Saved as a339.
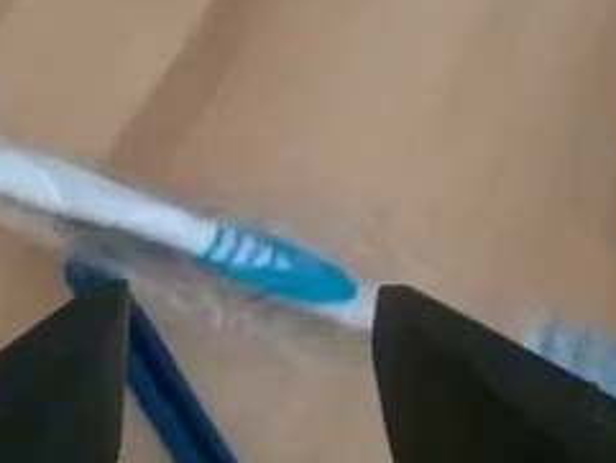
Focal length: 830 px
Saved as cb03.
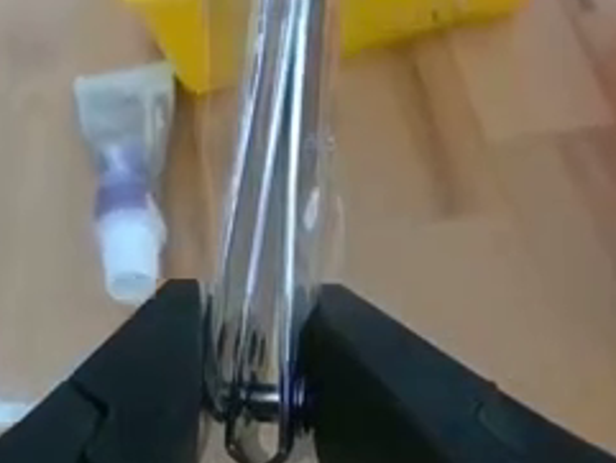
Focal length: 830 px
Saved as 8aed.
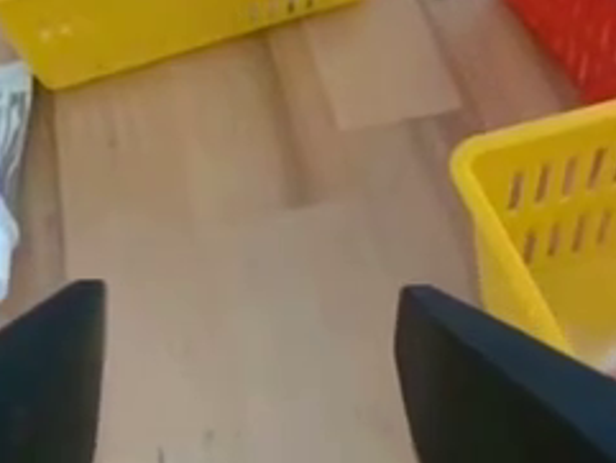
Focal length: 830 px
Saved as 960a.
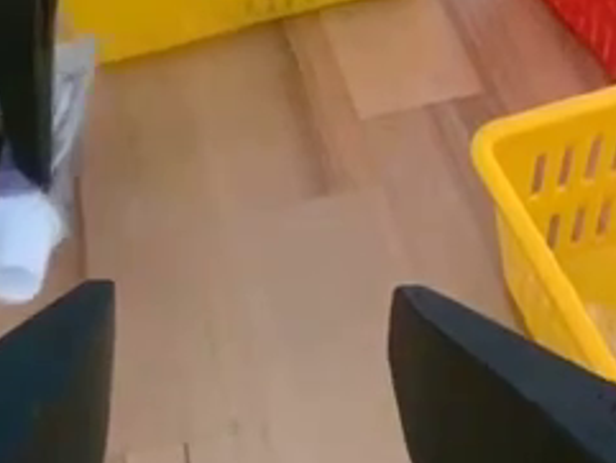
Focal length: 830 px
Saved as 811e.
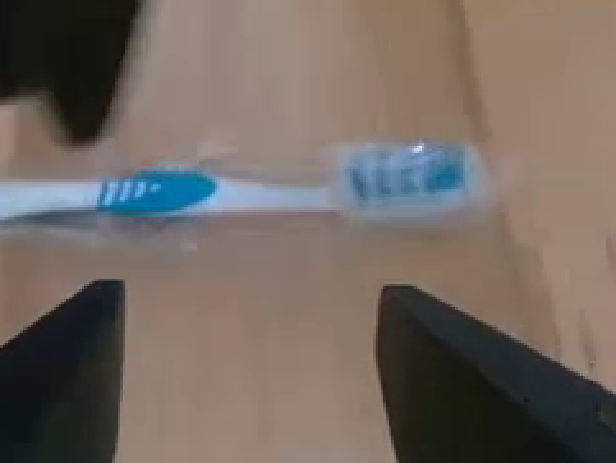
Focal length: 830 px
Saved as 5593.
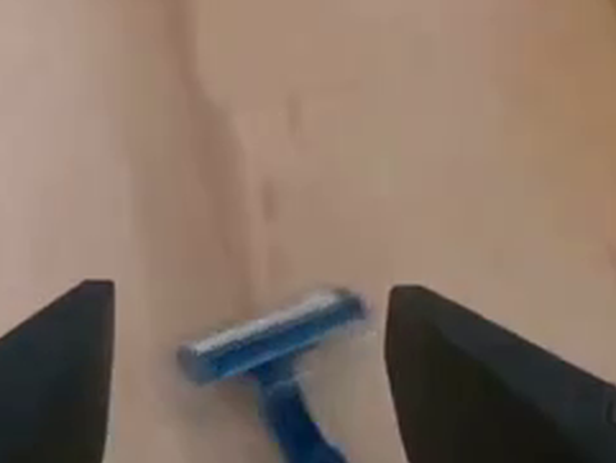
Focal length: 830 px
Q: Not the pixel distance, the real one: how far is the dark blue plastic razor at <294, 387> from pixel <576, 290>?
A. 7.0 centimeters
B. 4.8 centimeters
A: A. 7.0 centimeters
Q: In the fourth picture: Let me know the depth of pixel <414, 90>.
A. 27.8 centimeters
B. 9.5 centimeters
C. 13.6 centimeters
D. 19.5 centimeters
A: A. 27.8 centimeters
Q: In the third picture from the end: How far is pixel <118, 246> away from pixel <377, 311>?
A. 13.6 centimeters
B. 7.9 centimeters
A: B. 7.9 centimeters
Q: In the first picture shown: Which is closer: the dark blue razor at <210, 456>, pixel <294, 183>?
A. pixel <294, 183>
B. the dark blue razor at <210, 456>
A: B. the dark blue razor at <210, 456>
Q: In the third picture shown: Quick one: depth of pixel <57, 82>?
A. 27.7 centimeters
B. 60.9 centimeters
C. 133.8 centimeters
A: A. 27.7 centimeters
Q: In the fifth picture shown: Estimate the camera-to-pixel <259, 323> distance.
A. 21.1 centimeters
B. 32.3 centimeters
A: A. 21.1 centimeters
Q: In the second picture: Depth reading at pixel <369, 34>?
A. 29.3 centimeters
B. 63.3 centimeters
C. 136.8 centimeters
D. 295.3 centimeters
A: A. 29.3 centimeters
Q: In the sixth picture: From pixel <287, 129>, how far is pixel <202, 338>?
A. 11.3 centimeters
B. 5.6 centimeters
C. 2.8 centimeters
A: B. 5.6 centimeters
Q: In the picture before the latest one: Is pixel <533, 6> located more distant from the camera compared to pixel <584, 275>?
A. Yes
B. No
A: A. Yes
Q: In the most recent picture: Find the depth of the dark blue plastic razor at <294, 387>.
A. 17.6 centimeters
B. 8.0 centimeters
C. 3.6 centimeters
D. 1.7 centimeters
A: A. 17.6 centimeters
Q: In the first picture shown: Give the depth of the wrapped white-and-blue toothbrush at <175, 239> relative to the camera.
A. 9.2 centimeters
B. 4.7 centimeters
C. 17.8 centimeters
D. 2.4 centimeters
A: C. 17.8 centimeters
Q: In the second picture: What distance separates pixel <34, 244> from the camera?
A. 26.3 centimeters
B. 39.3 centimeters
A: A. 26.3 centimeters
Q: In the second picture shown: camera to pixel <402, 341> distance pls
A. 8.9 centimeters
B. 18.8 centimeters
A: A. 8.9 centimeters
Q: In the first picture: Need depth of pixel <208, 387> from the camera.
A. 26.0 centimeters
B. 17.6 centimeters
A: B. 17.6 centimeters
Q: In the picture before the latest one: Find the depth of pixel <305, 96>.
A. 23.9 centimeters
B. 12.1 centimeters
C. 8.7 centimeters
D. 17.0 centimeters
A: A. 23.9 centimeters
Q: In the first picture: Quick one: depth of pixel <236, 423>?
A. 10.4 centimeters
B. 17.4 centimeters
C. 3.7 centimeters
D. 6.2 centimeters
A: B. 17.4 centimeters
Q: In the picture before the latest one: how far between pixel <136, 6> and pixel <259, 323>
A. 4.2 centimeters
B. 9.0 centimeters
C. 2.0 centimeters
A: B. 9.0 centimeters
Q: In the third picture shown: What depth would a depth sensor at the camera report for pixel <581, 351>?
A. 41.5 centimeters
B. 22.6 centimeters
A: B. 22.6 centimeters
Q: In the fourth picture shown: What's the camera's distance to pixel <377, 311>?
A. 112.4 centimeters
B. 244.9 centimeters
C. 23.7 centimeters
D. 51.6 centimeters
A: C. 23.7 centimeters
